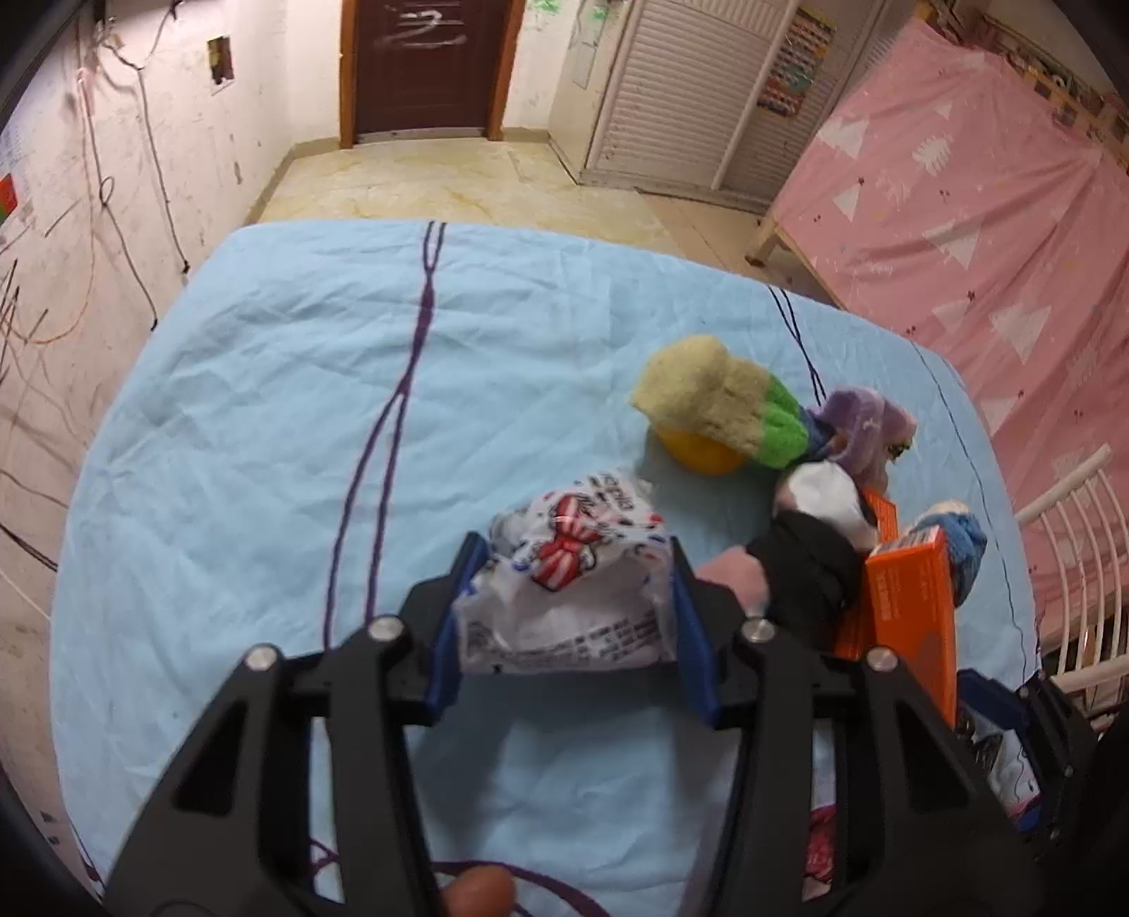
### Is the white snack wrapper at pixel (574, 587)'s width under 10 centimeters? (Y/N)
Y.

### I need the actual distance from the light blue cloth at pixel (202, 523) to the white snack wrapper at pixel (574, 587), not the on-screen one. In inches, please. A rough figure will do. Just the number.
5

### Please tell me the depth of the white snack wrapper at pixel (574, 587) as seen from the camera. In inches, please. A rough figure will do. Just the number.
4

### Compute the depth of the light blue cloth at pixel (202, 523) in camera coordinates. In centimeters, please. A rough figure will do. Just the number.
10

